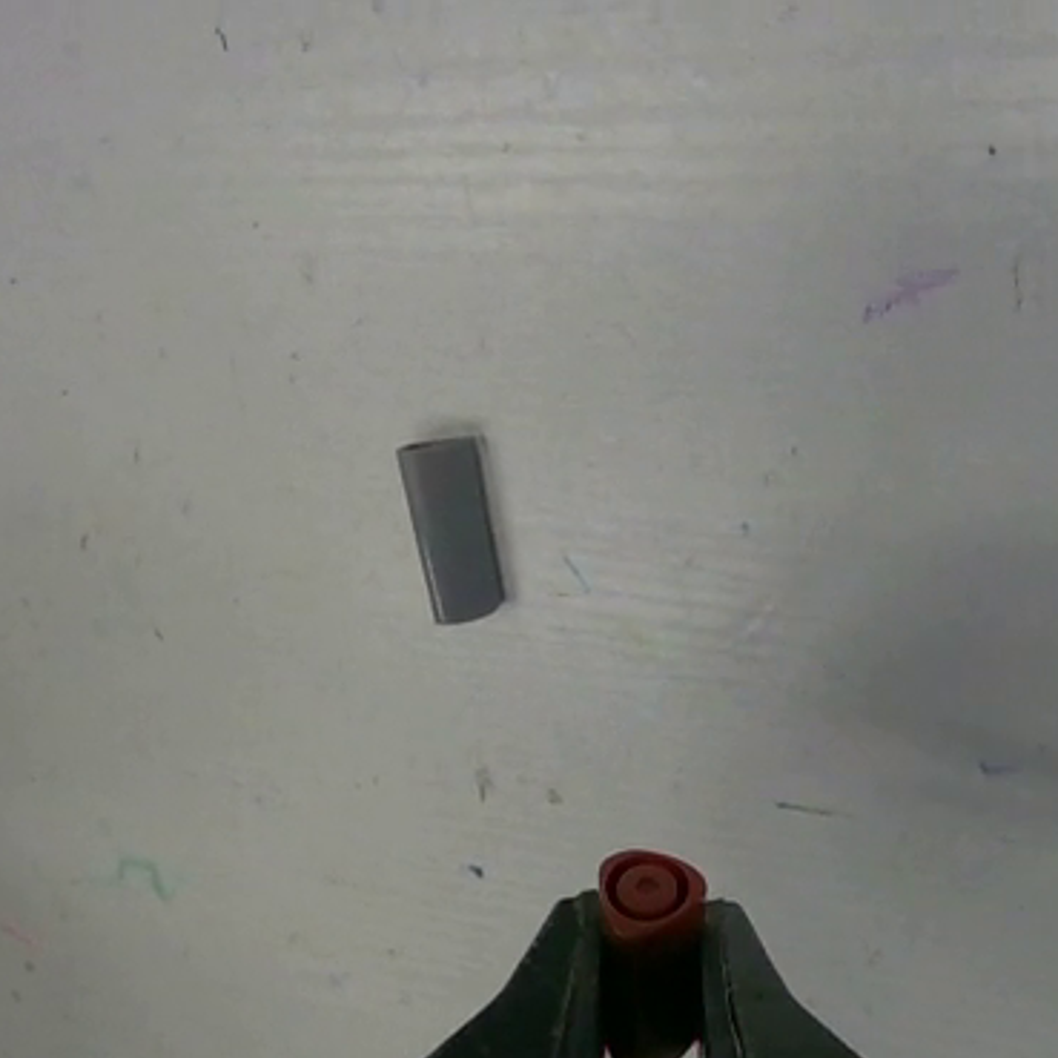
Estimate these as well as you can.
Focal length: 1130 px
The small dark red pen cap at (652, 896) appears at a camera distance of 132 millimeters.
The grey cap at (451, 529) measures 13 millimeters across.
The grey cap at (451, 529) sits 189 millimeters from the camera.
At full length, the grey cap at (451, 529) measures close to 31 millimeters.
